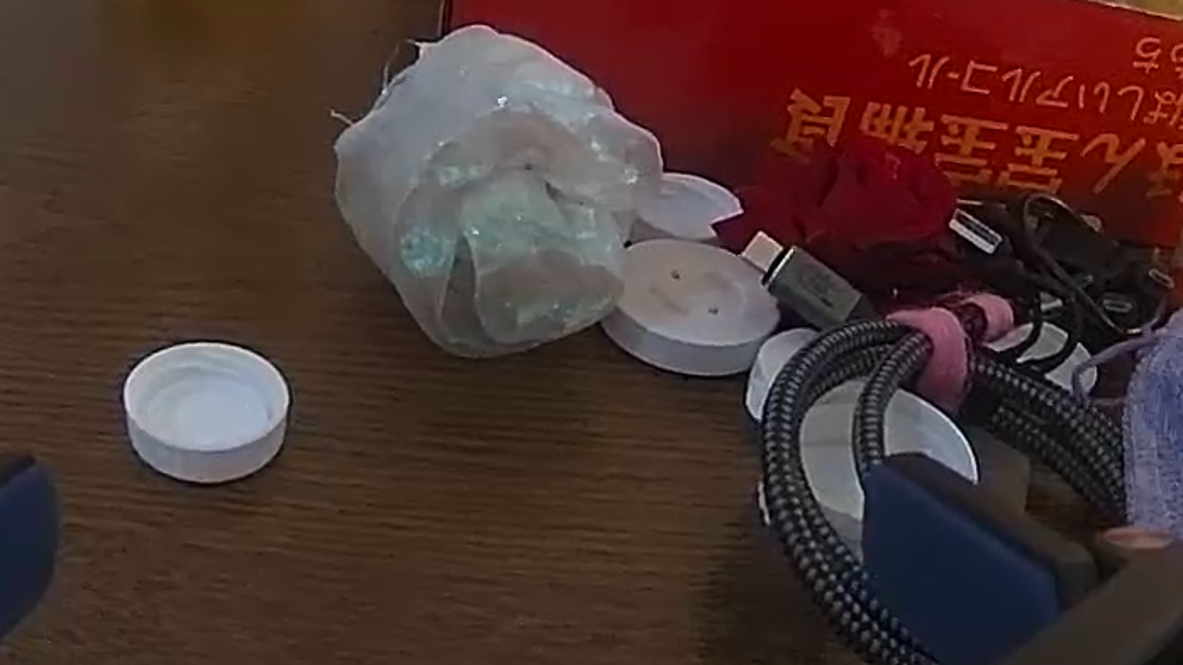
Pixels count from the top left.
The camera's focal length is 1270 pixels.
(1) Taking the top-left corner as the origin, which would have the minimum y pixel coordinate, the white cap seen at (205, 409) or the plastic wad?
Solution: the plastic wad
(2) If I tell you to grab whichever is farther right in the image, which do you take, the white cap seen at (205, 409) or the plastic wad?
Solution: the plastic wad
(3) Drawing a vertical divider line midway between the plastic wad and the white cap seen at (205, 409), which side of it is the white cap seen at (205, 409) on, left or right?
Solution: left
(4) If the picture were flipped upside down, would the white cap seen at (205, 409) be above the plastic wad?
Solution: yes
